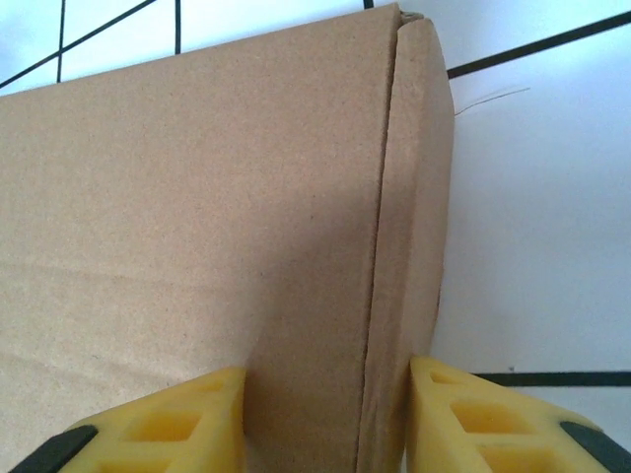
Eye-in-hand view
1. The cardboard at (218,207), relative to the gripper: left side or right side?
left
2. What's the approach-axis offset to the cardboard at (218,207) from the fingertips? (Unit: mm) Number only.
30
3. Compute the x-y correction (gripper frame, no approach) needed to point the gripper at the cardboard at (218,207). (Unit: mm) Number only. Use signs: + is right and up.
(-28, 33)
